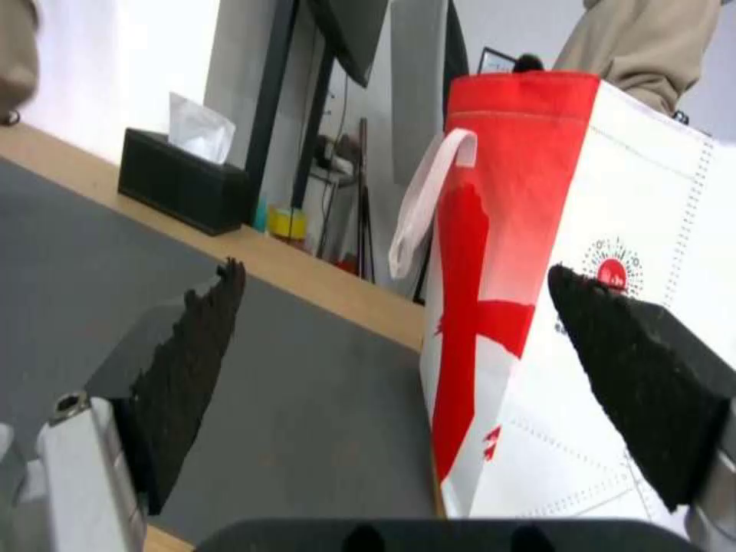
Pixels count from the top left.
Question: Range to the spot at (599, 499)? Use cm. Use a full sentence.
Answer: Seen from the camera, the spot at (599, 499) lies at a depth of 29.9 cm.

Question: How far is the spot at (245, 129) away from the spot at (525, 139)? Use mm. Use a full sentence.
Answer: The straight-line distance between the spot at (245, 129) and the spot at (525, 139) is 892 mm.

